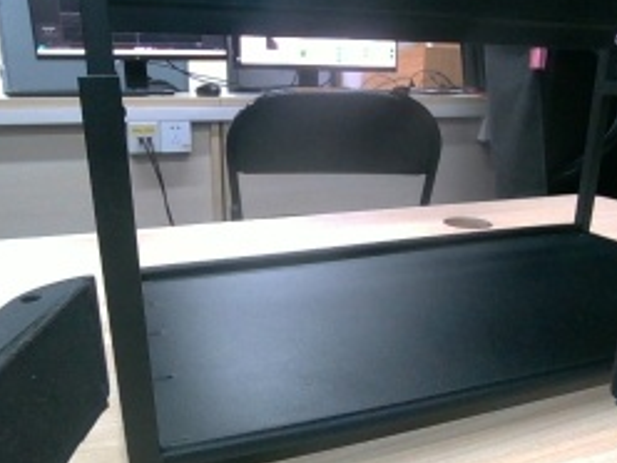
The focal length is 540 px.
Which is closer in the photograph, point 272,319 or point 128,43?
point 272,319

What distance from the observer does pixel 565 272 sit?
0.484 meters

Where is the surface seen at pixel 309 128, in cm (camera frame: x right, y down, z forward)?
(0.3, -21.6, 115.4)

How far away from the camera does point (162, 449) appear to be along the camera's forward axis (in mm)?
228

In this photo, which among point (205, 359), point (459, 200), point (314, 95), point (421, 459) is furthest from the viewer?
point (459, 200)

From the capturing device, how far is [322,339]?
1.152 ft

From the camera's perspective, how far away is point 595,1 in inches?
15.70

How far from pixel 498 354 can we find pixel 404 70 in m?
1.988

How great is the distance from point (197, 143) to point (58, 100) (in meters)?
0.376

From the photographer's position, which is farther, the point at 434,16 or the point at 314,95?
the point at 314,95

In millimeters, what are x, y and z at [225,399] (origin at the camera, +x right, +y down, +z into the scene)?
(-43, 87, 277)

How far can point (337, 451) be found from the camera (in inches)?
9.83

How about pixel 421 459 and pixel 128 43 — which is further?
pixel 128 43

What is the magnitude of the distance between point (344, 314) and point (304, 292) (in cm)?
5.4

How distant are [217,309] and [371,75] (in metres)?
1.888

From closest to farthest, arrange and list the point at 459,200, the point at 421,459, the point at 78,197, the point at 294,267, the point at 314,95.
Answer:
the point at 421,459 → the point at 294,267 → the point at 314,95 → the point at 78,197 → the point at 459,200

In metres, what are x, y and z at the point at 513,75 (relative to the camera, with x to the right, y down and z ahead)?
(0.592, -0.447, 1.585)

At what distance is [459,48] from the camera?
6.947 feet

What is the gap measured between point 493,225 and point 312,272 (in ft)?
1.040

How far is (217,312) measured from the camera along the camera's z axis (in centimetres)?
39.4

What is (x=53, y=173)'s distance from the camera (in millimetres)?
1444

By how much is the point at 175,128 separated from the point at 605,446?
143.4cm

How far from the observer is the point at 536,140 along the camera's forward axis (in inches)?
62.75
